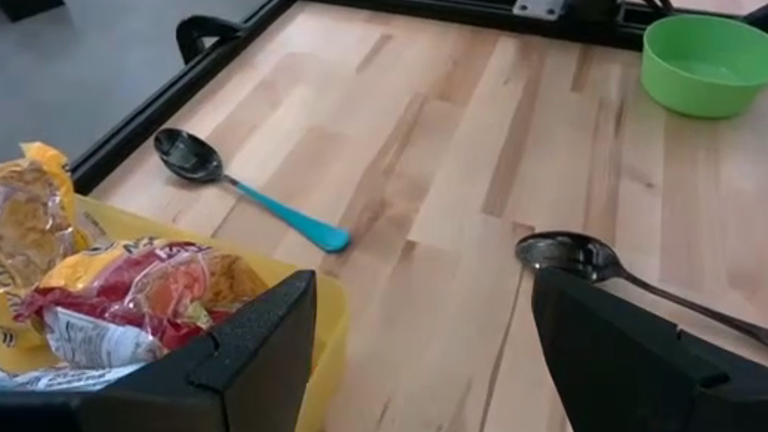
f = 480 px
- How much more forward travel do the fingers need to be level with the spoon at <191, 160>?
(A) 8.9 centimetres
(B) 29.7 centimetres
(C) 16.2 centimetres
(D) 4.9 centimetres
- (B)
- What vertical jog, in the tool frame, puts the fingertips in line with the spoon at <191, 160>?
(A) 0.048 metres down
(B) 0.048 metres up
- (A)
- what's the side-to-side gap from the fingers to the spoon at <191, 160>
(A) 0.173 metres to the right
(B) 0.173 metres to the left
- (B)
